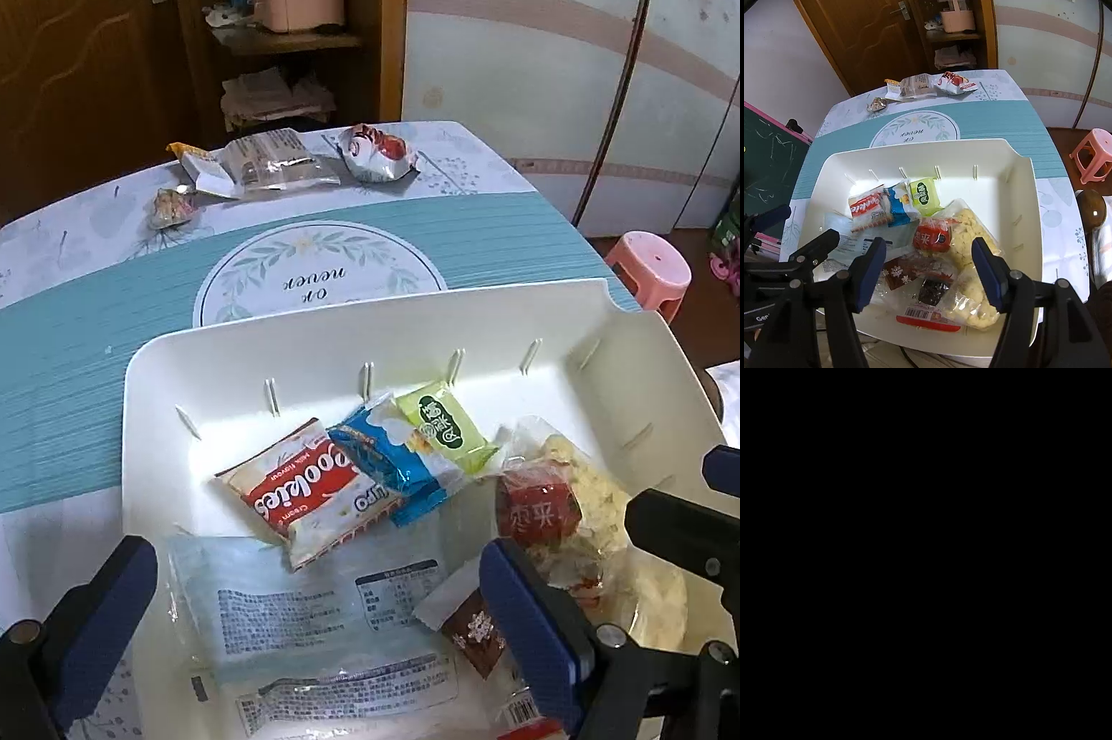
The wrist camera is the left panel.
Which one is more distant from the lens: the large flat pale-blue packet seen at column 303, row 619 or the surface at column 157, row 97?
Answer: The surface at column 157, row 97 sits farther back.
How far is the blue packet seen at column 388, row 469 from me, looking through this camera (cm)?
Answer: Roughly 22.8 cm from the viewpoint.
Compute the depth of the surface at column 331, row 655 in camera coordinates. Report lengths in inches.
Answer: Depth: 6.1 in.
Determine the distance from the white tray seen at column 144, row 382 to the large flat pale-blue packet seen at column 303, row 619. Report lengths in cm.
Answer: Somewhere around 13.5 cm.
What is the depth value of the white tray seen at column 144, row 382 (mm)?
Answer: I'd estimate 198 mm.
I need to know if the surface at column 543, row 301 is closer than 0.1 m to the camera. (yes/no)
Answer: no
